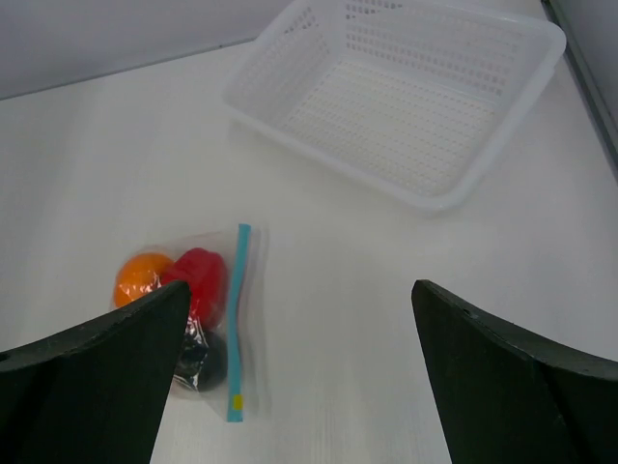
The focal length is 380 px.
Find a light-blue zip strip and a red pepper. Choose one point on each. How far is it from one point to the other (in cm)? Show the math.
Light-blue zip strip: at (235, 391), depth ~ 39.8 cm
Red pepper: at (200, 268), depth ~ 43.0 cm
Offset in the image plane ~ 13.6 cm
Depth offset = 43.0 - 39.8 = 3.2 cm
Straight-line distance = sqrt(offset in the image plane**2 + depth offset**2) = sqrt(13.6**2 + 3.2**2) = 14.0 cm
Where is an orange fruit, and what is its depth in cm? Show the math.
Position in the image: (140, 273)
Edges: (114, 289), (170, 259)
Span in the image = sqrt((170 - 114)**2 + (289 - 259)**2) = 64 px
True span ~ 7.0 cm
Depth = focal length * true span / span in the image = 380 * 7.0 / 64 = 41.6 cm
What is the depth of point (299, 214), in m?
0.500
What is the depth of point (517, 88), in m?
0.438
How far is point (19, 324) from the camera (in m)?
0.539
